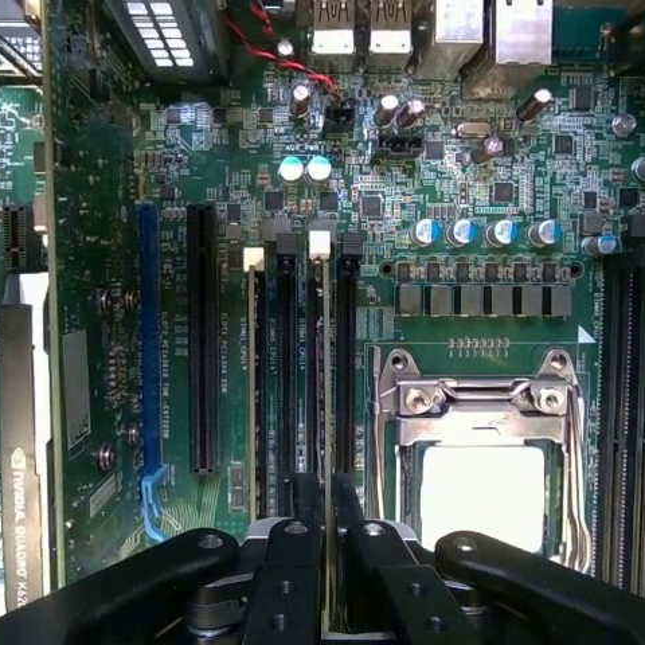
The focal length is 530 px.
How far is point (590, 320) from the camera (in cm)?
18.5
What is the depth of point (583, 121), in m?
0.181
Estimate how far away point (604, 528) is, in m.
0.187
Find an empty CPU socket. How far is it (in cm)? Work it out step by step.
Location: (481, 464)
Edges: (395, 444), (561, 451)
Span in pixels = √((561 - 395)² + (451 - 444)²) = 166 px
True span ≈ 5.9 cm
Distance = focal length × true span / span in pixels = 530 × 5.9 / 166 = 18.8 cm
